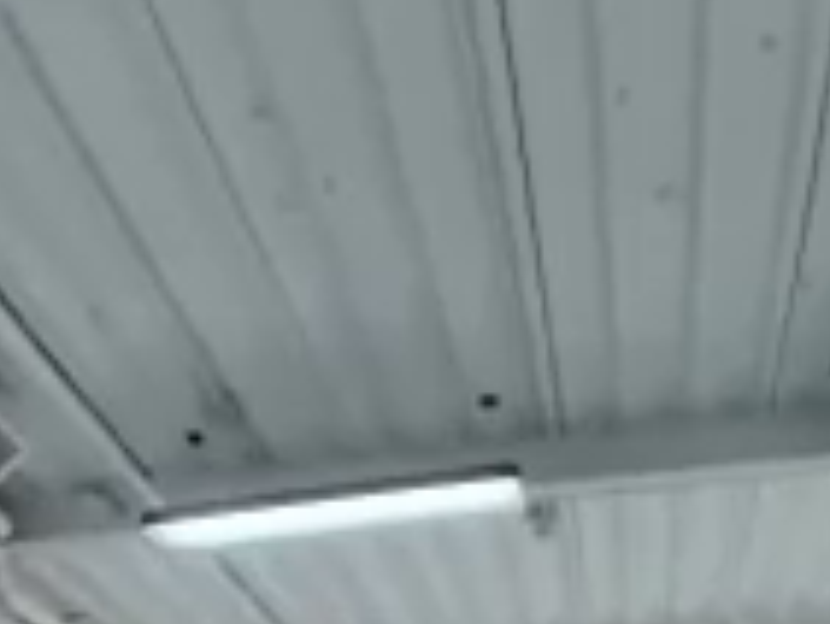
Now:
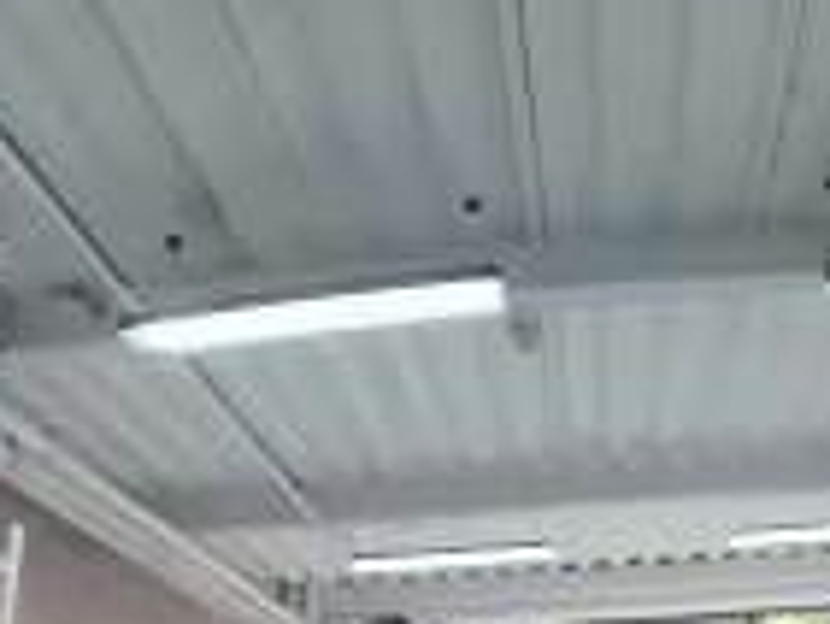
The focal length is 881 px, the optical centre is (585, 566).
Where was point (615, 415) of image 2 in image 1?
[632, 594]
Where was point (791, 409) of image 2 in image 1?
[808, 581]
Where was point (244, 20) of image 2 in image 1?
[265, 231]
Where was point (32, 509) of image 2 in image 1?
out of view
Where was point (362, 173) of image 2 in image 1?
[380, 374]
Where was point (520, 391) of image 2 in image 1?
[539, 576]
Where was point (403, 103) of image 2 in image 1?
[420, 307]
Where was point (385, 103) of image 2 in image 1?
[403, 307]
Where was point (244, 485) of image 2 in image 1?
out of view
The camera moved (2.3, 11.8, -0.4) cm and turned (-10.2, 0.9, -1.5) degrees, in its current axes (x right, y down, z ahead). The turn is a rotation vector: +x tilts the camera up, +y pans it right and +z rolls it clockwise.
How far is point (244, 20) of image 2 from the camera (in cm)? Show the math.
Match in image 1: (265, 231)
Lens distortion: too large to triangulate
Depth ≈ 190.3 cm
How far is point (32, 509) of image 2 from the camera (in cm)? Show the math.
Match in image 1: out of view, so can't triangulate
Depth ≈ 366.9 cm
